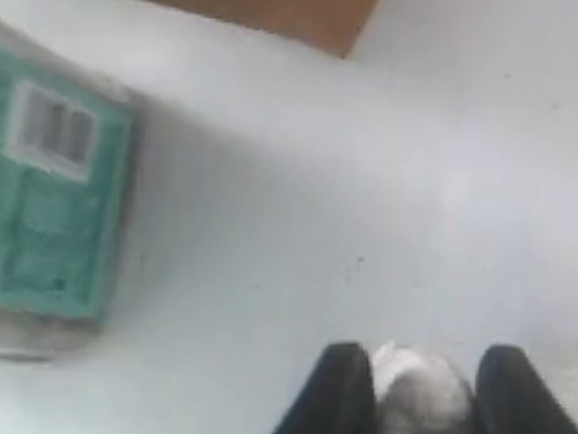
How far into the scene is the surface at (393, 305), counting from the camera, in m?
0.28 meters
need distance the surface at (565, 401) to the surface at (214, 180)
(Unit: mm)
129 millimeters
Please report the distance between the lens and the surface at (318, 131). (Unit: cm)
29 centimeters
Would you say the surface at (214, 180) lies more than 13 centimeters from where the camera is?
Yes
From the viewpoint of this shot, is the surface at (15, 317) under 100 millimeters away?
No
